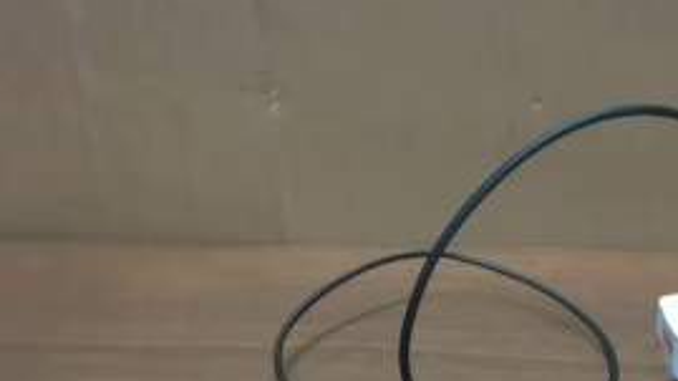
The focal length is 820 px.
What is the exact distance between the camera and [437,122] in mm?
597

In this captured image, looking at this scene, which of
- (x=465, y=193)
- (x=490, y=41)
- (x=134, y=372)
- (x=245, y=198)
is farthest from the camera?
(x=245, y=198)

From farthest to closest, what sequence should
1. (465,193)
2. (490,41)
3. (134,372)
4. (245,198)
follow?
(245,198), (465,193), (490,41), (134,372)

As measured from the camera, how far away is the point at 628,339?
475mm

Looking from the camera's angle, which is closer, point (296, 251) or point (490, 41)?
point (490, 41)

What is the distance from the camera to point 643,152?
0.573 meters

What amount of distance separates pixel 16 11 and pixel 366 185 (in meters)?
0.282

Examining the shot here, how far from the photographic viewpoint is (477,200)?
344mm

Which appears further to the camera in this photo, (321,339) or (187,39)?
(187,39)

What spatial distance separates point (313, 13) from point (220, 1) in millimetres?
67

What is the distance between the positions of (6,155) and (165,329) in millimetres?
239

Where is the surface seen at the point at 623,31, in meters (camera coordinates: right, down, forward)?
(0.193, -0.108, 0.549)

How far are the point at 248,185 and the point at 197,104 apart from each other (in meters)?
0.070

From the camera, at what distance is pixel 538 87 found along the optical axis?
0.574 meters

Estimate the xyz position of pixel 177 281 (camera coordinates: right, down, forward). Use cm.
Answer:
(-11.4, 6.6, 60.4)

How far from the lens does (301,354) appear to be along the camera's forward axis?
493mm

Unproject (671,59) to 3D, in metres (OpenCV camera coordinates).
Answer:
(0.227, -0.090, 0.548)

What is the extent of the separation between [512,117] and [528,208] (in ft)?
0.230

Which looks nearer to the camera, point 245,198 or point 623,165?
point 623,165

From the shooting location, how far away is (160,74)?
0.631 m

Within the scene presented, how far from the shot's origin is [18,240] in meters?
0.695

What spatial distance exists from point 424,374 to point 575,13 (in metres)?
0.267

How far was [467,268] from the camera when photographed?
1.924 ft
